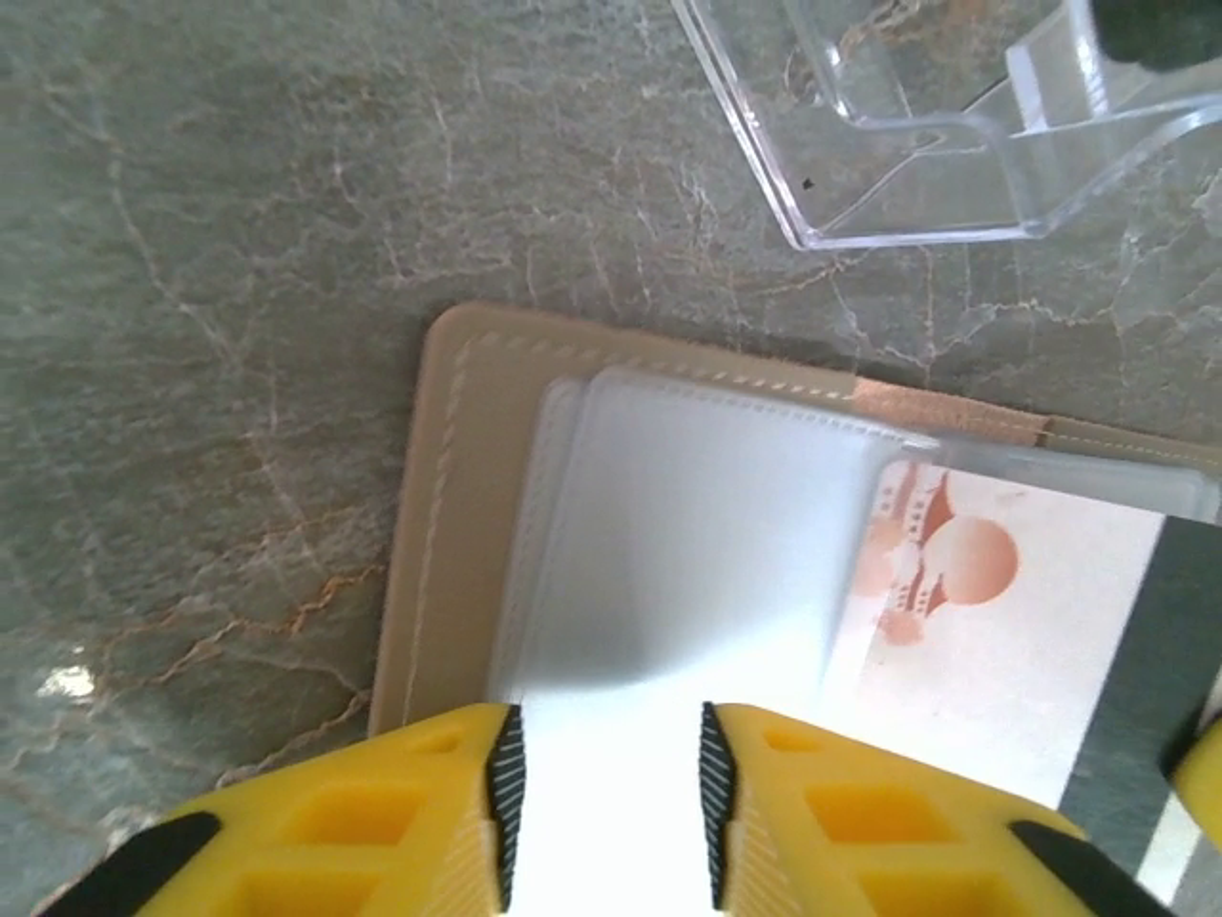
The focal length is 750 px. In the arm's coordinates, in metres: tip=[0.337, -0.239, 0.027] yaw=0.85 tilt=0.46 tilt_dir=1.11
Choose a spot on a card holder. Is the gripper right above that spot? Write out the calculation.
Card holder: at (443, 516)
Where the gripper would land: (590, 708)
Offset right in the picture ≈ -0.015 m
Offset up in the picture ≈ 0.028 m
Picture right, in the arm's axes = (cos(yaw), sin(yaw)) = (cos(0.85), sin(0.85)) = (0.660, 0.751)
Picture up, in the arm's axes = (-sin(yaw), cos(yaw)) = (-0.751, 0.660)
Move = offset right * picture right + offset up * picture up = -0.015 * (0.660, 0.751) + 0.028 * (-0.751, 0.660) = (-0.031, 0.007) m
Goal = tip + move = (0.337, -0.239) + (-0.031, 0.007) = (0.306, -0.232) m
Length of the move = sqrt((-0.031)^2 + 0.007^2) = 0.032 m
Lined up (within 0.02 m)? 0.032 >= 0.02, so no
